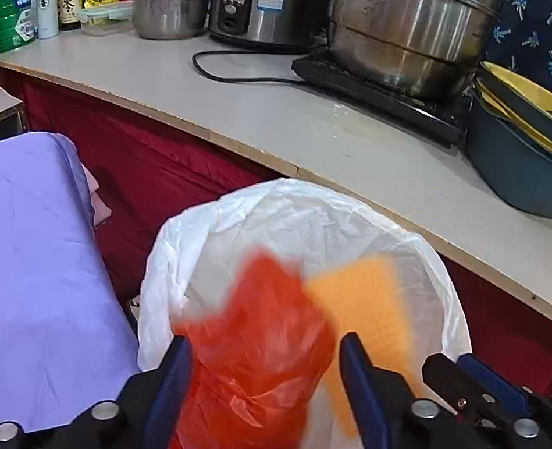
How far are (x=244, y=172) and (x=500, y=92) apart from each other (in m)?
0.344

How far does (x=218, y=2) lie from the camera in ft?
2.027

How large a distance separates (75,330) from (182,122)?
27.4 cm

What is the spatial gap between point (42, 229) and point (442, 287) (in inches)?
14.63

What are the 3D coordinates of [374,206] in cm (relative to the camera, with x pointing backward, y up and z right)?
(-34.0, 1.8, 9.6)

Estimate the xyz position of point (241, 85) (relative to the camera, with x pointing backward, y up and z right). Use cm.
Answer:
(-51.7, 21.3, -5.1)

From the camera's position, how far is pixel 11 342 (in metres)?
0.204

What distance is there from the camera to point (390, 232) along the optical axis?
32.5 cm

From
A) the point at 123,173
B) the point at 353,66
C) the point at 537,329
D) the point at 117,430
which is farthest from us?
the point at 123,173

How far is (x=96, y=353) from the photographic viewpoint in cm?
22.0

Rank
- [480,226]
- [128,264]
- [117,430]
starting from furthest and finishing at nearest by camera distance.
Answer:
[128,264] → [480,226] → [117,430]

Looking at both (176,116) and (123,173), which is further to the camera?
(123,173)

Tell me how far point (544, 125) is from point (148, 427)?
1.446 feet

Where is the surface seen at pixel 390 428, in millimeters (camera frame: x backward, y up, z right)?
(-71, -47, 27)

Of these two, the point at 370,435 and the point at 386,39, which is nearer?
the point at 370,435

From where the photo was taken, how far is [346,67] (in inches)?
20.30

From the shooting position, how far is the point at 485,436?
0.221 ft

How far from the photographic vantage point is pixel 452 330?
253mm

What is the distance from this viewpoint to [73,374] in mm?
203

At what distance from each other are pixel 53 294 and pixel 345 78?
18.24 inches

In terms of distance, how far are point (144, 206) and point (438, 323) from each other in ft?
1.970

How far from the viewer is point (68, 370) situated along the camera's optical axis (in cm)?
20.4

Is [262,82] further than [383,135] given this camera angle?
Yes
